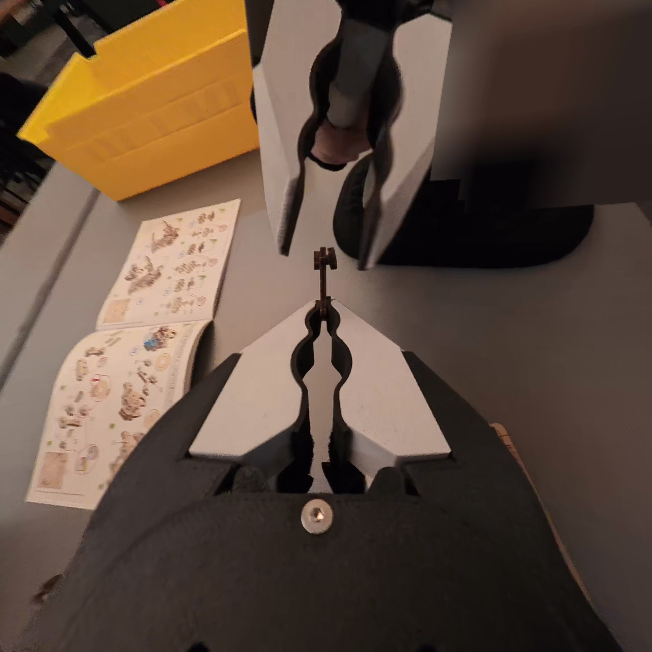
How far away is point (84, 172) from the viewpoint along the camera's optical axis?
344mm

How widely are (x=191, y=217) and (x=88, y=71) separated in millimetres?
318

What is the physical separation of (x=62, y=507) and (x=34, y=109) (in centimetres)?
261.3

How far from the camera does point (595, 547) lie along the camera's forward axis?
126 mm

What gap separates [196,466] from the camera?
0.062 metres

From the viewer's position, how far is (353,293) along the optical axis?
221mm

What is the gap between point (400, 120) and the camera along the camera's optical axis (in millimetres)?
101

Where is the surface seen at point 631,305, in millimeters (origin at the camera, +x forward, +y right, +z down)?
(164, 182, -12)

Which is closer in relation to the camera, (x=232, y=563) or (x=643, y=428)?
(x=232, y=563)

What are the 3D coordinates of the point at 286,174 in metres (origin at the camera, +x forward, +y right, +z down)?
(0.095, -0.014, -0.053)

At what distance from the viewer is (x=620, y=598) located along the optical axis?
11.8 centimetres

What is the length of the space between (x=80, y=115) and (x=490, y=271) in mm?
427

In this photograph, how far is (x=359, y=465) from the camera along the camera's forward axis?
73 millimetres

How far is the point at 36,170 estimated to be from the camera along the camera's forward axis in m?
1.381

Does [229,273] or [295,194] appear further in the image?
[229,273]

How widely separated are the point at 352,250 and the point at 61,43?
744.1 centimetres

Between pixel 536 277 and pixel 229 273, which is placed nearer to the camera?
pixel 536 277

